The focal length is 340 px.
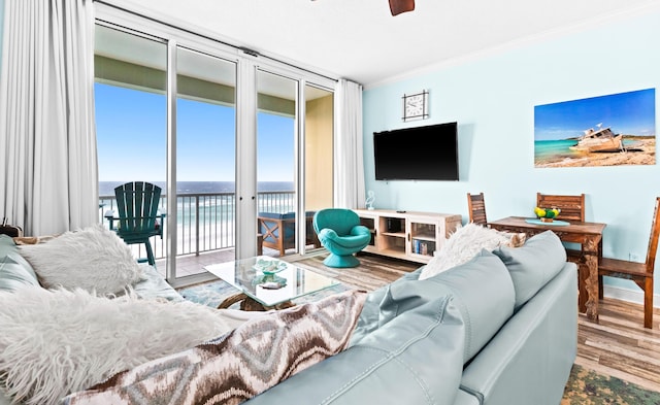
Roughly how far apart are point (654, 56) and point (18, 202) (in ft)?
17.4

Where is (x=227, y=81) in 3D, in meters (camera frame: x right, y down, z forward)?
(-1.38, -1.63, 4.54)

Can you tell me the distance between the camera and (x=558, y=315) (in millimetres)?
1397

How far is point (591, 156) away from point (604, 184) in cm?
30

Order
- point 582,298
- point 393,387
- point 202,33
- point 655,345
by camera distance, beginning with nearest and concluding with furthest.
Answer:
point 393,387
point 655,345
point 582,298
point 202,33

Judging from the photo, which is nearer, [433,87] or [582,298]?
[582,298]

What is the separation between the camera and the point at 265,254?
5.06m

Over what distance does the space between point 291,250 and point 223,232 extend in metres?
1.32

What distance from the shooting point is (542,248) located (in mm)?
1536

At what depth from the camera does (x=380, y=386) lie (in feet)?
1.85

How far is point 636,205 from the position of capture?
300 centimetres

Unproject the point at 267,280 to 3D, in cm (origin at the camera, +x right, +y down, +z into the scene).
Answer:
(-44, 55, 238)

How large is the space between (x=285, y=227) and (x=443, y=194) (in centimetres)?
218

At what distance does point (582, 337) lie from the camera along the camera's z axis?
7.71 feet

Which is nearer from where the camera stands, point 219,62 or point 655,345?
point 655,345

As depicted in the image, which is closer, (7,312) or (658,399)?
(7,312)

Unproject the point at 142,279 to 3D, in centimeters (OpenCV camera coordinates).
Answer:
(-128, 53, 230)

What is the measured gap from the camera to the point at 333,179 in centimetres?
519

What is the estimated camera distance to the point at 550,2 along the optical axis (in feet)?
9.53

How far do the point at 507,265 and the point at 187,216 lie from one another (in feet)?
15.2

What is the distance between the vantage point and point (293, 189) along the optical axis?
5008 millimetres

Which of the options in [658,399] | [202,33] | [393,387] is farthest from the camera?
[202,33]

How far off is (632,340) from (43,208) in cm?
439
